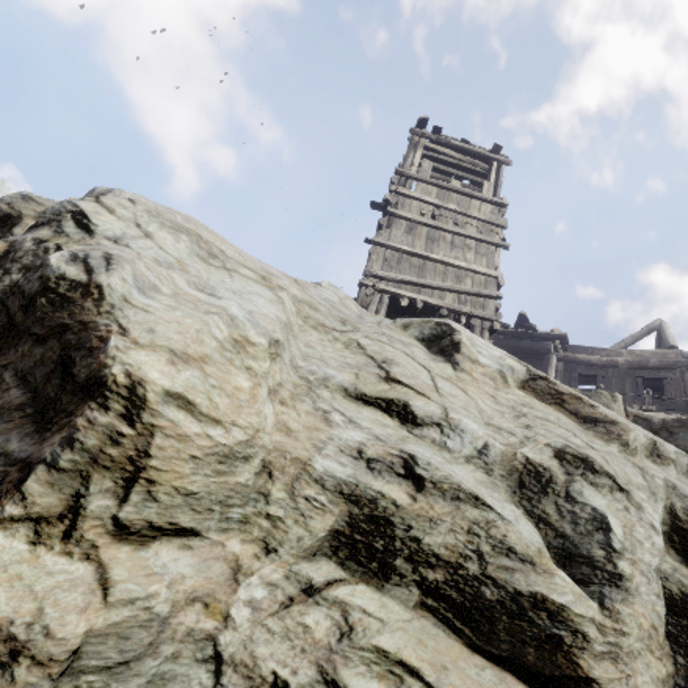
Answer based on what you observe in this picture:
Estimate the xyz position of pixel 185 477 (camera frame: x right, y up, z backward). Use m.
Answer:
(-0.69, -0.59, -2.36)

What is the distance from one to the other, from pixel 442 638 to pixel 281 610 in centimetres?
96

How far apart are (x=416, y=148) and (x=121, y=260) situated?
13.7 metres

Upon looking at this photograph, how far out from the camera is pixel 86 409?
7.05 feet

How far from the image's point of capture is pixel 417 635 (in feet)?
8.77

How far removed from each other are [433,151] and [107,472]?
619 inches

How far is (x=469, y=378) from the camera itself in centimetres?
453

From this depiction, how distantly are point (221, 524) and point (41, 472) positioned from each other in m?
0.87

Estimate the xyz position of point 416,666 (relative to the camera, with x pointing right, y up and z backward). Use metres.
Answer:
(0.37, -1.58, -2.46)

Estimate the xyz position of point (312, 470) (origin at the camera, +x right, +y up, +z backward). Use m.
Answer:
(-0.16, -0.73, -2.96)

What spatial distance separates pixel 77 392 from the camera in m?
2.30

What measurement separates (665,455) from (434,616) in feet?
10.6

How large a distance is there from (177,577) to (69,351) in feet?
3.65

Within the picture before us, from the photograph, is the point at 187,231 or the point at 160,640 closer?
the point at 160,640

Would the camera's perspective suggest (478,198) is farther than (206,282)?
Yes

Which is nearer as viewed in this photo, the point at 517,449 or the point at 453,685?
the point at 453,685

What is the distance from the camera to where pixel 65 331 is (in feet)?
7.98

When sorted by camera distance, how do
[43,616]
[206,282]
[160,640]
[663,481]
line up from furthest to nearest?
[663,481] > [206,282] > [160,640] > [43,616]

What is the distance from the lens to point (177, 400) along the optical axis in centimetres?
227

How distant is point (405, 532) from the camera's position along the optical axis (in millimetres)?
2863

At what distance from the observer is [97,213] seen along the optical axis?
3248mm

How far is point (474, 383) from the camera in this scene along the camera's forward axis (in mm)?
4523

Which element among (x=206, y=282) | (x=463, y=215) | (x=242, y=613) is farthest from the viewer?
(x=463, y=215)
